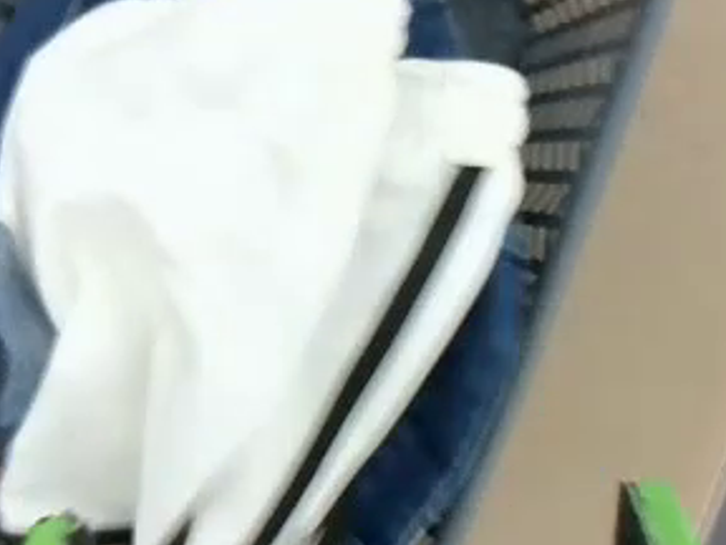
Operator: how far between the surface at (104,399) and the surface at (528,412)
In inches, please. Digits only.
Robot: 9.7
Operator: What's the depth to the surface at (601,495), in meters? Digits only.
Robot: 0.464
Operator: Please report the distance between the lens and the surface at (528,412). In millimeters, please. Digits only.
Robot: 451
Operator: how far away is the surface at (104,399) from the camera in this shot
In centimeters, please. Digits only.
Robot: 26.7
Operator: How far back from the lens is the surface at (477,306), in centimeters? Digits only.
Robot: 31.4
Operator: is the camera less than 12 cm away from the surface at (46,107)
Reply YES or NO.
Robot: NO
